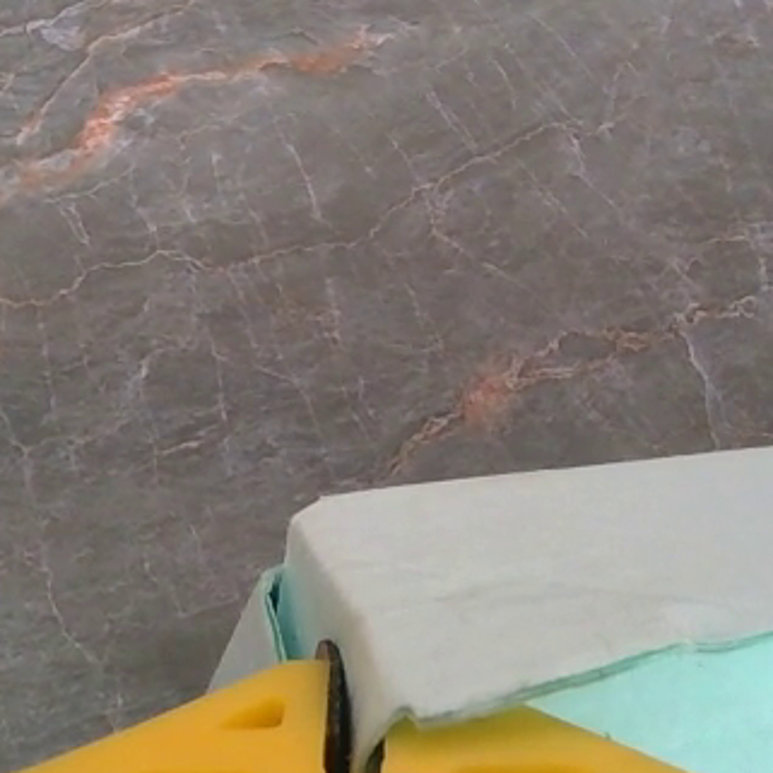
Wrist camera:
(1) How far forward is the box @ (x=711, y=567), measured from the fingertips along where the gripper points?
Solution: 12mm
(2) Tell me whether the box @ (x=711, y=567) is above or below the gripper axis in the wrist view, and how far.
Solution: Up: 9mm
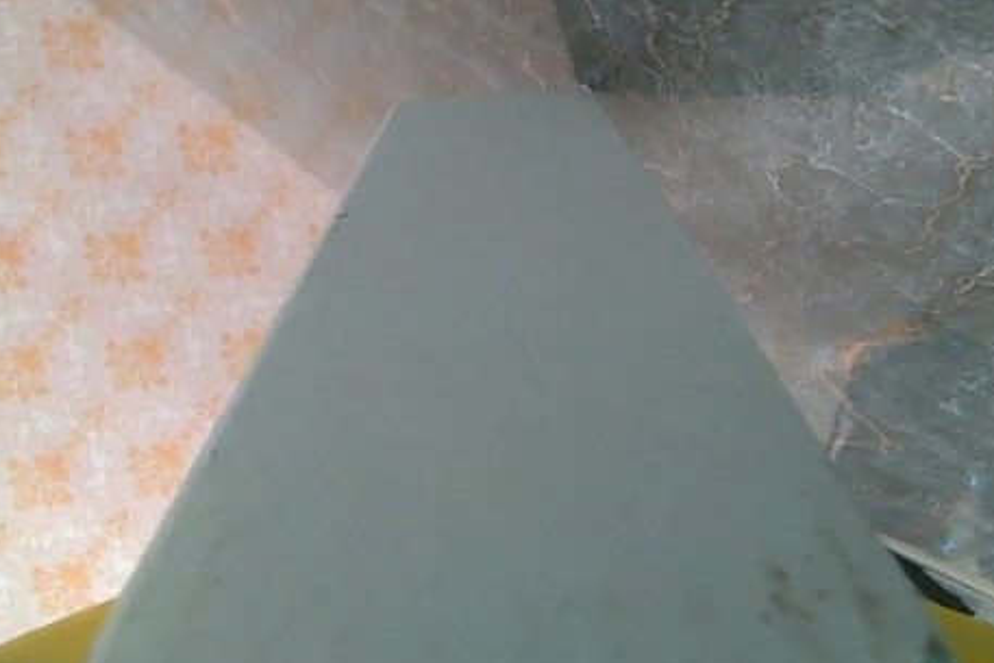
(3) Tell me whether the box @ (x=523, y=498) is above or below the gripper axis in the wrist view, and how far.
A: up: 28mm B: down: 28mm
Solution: A
